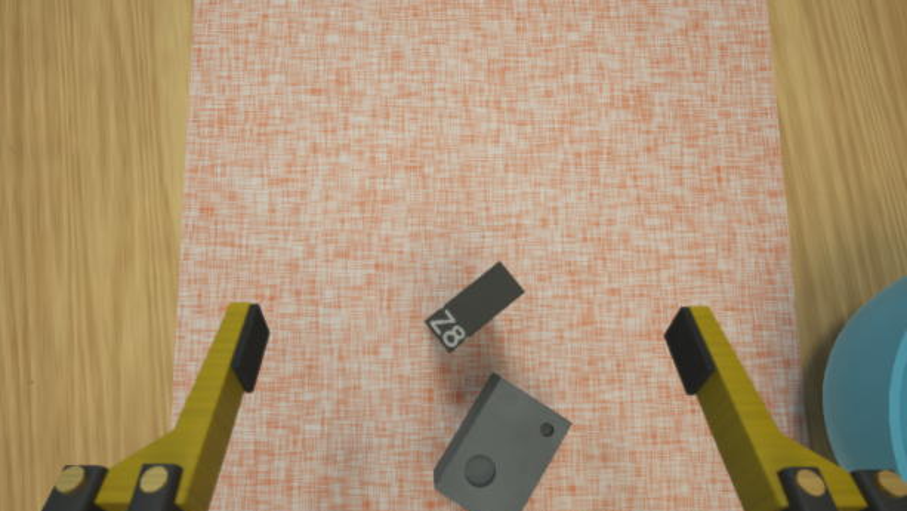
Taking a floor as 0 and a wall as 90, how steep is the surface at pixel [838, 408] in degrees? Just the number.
75

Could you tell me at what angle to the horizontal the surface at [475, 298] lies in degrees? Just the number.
0

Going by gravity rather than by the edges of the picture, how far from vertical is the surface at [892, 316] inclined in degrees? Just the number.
2

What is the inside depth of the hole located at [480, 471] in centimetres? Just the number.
0.6

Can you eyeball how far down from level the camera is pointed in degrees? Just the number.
81

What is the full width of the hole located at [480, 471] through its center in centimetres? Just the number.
1.5

